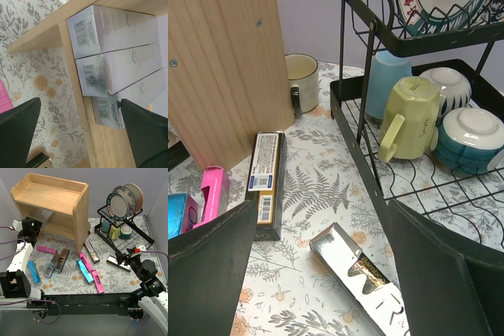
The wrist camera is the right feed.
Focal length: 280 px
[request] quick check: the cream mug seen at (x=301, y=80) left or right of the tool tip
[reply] Left
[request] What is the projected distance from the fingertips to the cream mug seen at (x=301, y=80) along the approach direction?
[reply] 0.361 meters
